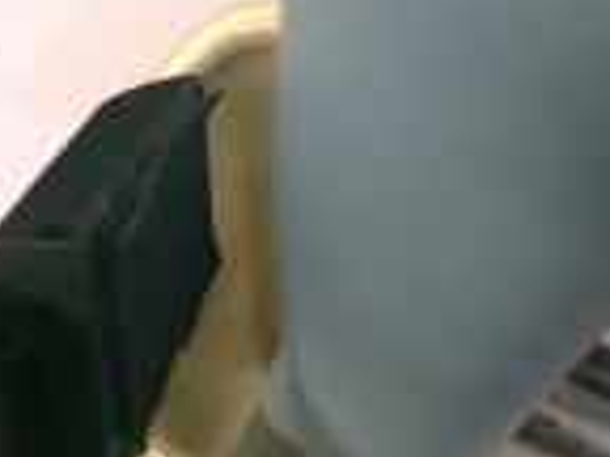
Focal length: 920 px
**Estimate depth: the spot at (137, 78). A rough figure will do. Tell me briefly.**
The spot at (137, 78) appears at a camera distance of 0.31 m.

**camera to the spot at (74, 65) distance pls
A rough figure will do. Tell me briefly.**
The depth of the spot at (74, 65) is 0.32 m.

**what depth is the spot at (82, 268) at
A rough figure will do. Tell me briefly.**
Relative to the camera, the spot at (82, 268) sits at a depth of 0.08 m.

